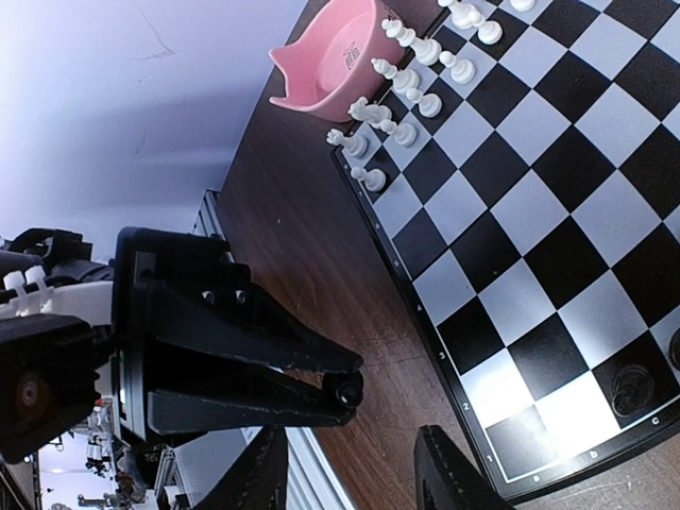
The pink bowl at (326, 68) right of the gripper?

No

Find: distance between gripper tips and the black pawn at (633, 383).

4.7 in

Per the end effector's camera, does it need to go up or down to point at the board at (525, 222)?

Up

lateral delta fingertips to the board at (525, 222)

Right: 3.4 in

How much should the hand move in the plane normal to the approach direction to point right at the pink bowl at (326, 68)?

Left: 0.8 in; up: 4.9 in

